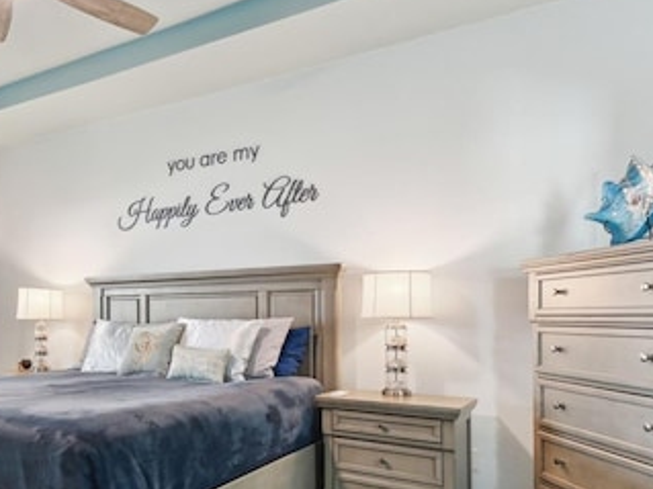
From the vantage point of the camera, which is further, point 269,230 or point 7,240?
point 7,240

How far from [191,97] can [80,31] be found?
962mm

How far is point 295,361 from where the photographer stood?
3.41 meters

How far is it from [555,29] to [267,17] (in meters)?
1.46

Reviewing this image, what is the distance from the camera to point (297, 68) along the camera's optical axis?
154 inches

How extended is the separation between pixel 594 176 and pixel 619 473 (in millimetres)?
1444

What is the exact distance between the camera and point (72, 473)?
1558 millimetres

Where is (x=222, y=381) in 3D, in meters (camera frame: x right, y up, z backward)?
(-0.57, -0.74, -3.01)

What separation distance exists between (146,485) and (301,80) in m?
2.86

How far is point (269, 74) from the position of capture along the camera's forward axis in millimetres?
3951

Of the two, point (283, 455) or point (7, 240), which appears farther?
point (7, 240)

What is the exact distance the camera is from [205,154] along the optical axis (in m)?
4.16

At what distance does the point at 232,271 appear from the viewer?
12.6ft

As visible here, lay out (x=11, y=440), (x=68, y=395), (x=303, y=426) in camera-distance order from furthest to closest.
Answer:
(x=303, y=426) → (x=68, y=395) → (x=11, y=440)

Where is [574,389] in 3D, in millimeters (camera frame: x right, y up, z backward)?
(993, -622, -2628)

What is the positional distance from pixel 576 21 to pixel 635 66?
37 centimetres

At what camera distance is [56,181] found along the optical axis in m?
4.71

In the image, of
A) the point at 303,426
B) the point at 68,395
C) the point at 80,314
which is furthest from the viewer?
the point at 80,314

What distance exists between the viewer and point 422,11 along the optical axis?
10.9 feet

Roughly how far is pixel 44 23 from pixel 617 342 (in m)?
3.35

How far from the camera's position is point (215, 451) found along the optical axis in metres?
2.18

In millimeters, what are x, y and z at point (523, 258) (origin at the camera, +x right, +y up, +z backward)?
(960, -95, -3252)
